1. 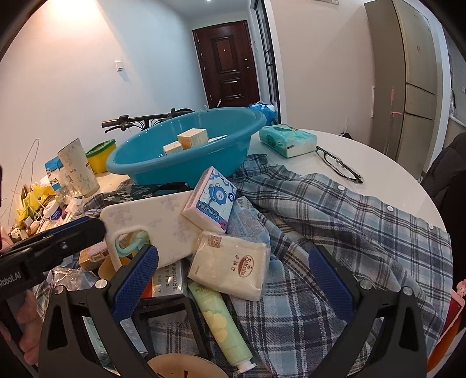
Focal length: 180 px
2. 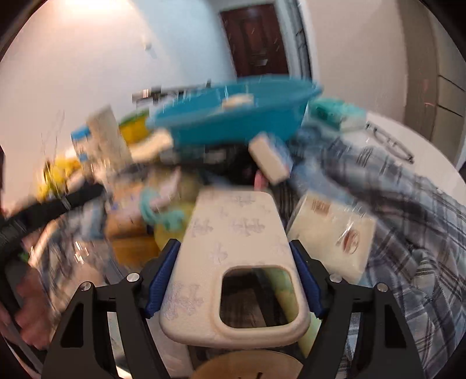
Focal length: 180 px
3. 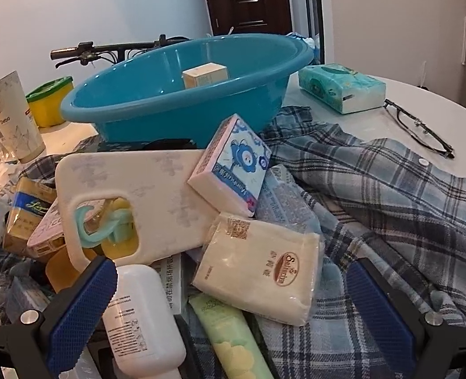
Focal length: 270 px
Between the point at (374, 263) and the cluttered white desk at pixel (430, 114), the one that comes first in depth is the point at (374, 263).
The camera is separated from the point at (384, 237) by 0.189 meters.
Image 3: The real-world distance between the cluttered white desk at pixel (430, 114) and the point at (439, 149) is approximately 0.107 meters.
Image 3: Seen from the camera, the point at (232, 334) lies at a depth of 0.146 meters.
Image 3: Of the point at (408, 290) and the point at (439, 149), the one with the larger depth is the point at (439, 149).
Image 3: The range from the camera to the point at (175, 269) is 0.180 meters.
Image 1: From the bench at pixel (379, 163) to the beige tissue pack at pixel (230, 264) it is 0.389 meters.
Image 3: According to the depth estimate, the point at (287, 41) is 0.351 meters from the camera.
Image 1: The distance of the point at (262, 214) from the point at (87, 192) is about 0.477 meters.
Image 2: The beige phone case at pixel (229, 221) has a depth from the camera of 0.126 meters.
